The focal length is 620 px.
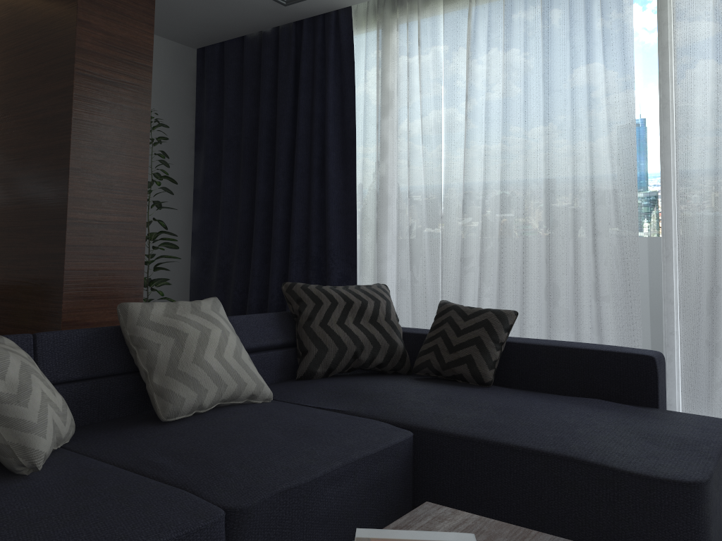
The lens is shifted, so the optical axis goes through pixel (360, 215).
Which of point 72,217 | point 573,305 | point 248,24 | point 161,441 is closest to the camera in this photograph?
point 161,441

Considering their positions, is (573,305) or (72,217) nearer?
(72,217)

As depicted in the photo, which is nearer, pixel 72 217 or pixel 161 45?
pixel 72 217

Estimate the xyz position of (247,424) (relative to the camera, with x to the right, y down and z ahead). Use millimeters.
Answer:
(-362, 670, 1990)

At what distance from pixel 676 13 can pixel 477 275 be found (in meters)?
1.70

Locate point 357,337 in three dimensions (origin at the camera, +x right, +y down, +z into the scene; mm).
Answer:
(-18, 569, 2883)

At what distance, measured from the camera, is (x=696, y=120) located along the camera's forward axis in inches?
117

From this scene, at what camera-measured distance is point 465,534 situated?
45.1 inches

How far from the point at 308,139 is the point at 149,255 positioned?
1.31m

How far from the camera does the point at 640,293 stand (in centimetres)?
320

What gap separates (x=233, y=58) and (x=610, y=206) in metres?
3.01

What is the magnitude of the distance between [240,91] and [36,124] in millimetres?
1764

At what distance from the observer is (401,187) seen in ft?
13.0

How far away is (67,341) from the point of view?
80.7 inches

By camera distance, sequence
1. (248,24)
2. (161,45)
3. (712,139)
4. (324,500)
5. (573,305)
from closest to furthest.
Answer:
(324,500) < (712,139) < (573,305) < (248,24) < (161,45)

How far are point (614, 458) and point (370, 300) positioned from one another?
147cm

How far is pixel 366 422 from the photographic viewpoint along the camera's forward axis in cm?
212

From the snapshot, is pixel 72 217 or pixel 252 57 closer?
pixel 72 217

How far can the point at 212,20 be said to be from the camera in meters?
4.44

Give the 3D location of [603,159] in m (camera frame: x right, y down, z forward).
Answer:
(1.27, -0.29, 3.27)

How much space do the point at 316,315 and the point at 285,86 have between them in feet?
6.90

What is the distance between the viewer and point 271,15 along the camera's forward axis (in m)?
4.35

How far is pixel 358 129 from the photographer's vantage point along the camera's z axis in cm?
420
